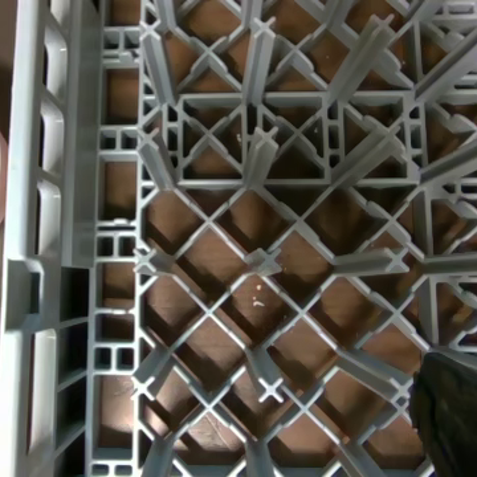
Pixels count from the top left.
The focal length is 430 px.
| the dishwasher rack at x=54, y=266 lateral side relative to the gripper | Left. |
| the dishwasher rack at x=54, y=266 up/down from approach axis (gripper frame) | Down 3.3 cm. |
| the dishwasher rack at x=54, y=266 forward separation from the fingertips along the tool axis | 11.8 cm. |
